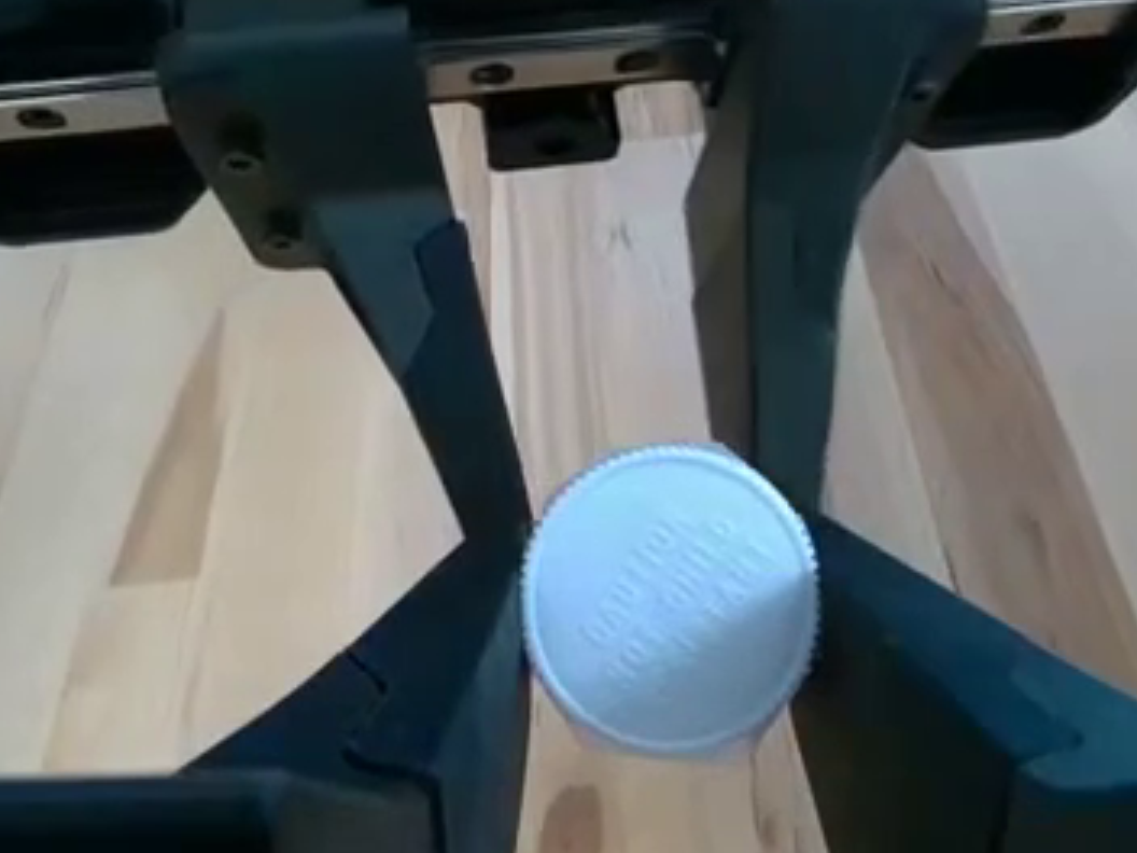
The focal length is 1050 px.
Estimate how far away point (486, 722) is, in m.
0.07
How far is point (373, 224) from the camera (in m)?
0.13
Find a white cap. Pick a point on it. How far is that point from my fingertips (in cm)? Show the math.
Where the fingertips would meet: pixel (663, 561), depth ≈ 10.9 cm
White cap: pixel (676, 599), depth ≈ 9.2 cm
Ahead = object depth - fingertip depth = 9.2 - 10.9 = -1.7 cm
Right of the fingertips ≈ 0.0 cm
Down from the fingertips ≈ 0.0 cm
Total distance = √(ahead² + right² + down²) = √((-1.7)² + 0.0² + 0.0²) = 1.7 cm
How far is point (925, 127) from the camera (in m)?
0.16
